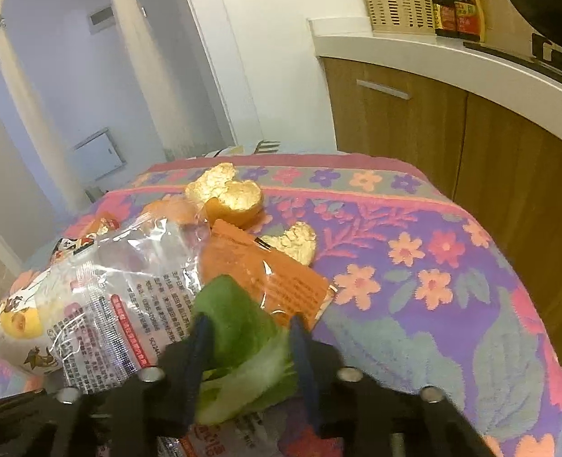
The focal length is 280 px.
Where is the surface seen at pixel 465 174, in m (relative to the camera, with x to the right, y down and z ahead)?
(0.273, -0.085, 0.342)

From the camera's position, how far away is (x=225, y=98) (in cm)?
55.2

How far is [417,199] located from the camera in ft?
0.682

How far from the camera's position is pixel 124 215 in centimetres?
30.0

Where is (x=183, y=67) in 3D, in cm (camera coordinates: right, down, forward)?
(-29.3, -52.2, 75.0)

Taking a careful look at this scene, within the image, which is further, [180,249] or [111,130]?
[111,130]

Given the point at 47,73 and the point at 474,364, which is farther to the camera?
the point at 47,73

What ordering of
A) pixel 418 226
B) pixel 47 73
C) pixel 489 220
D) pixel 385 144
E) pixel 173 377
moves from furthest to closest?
1. pixel 47 73
2. pixel 385 144
3. pixel 489 220
4. pixel 418 226
5. pixel 173 377

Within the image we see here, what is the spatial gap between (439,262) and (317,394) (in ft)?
0.434

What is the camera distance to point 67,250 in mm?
228

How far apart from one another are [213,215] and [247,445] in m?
0.153

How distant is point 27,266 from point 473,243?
20.64 inches

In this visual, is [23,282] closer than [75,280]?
No

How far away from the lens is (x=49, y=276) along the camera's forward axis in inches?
5.51

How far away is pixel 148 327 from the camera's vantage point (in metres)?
0.117

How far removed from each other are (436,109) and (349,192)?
0.252m

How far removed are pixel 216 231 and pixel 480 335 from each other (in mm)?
172

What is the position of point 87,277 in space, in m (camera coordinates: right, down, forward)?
(-0.110, 0.026, 0.130)

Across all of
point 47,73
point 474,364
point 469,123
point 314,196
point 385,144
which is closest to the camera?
point 474,364

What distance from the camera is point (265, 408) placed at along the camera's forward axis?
0.108 m

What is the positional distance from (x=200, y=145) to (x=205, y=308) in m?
0.918

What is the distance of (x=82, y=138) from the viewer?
5.161 feet

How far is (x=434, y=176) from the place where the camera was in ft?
1.356
